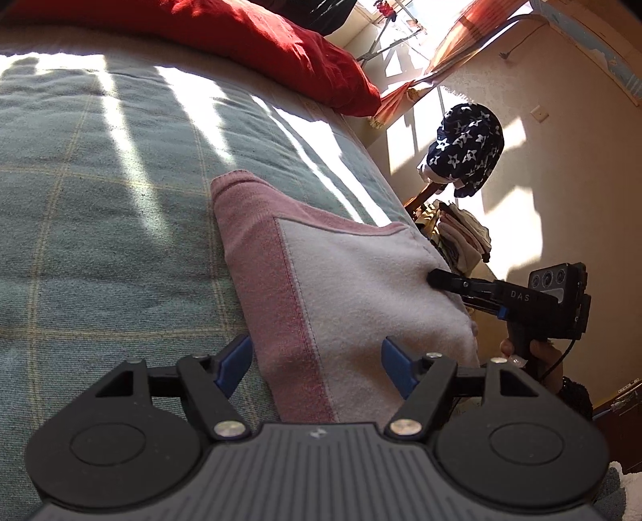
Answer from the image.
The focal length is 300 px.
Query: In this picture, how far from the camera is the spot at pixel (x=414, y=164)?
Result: Approx. 1788 millimeters.
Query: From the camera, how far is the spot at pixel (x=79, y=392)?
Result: Approx. 134 millimeters.
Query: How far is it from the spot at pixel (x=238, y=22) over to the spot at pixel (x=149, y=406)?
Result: Approx. 776 millimeters.
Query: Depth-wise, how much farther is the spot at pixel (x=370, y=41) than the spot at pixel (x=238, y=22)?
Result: Approx. 1535 millimeters.
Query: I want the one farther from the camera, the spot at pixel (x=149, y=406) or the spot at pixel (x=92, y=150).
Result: The spot at pixel (x=92, y=150).
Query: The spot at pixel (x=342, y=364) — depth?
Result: Approx. 200 millimeters.
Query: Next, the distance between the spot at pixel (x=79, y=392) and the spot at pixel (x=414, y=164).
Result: Approx. 1985 millimeters.
